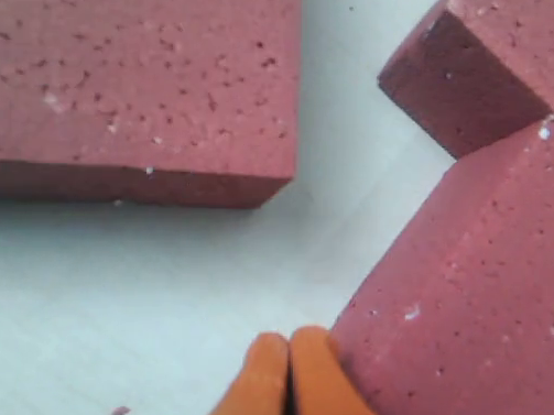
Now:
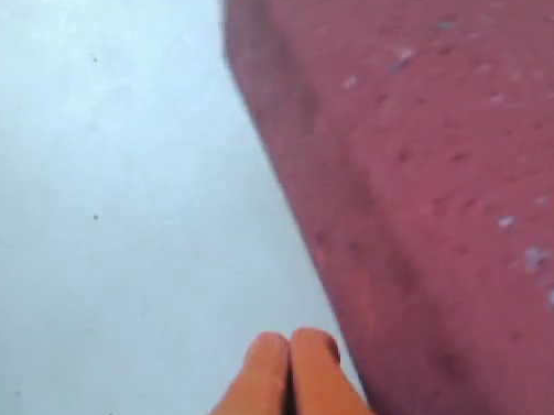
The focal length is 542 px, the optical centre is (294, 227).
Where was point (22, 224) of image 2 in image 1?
out of view
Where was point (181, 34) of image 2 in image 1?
out of view
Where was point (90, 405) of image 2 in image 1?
out of view
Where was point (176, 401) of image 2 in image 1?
out of view
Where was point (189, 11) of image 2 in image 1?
out of view
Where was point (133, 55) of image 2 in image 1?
out of view
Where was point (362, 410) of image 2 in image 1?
on the gripper
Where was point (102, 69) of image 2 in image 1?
out of view
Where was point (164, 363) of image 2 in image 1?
out of view
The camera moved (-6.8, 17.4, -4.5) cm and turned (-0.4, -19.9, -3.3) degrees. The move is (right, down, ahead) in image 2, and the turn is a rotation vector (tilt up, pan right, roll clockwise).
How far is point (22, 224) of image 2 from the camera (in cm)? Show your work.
In image 1: out of view, so can't triangulate
Depth ~ 20.8 cm
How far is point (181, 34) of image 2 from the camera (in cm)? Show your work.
In image 1: out of view, so can't triangulate
Depth ~ 21.0 cm
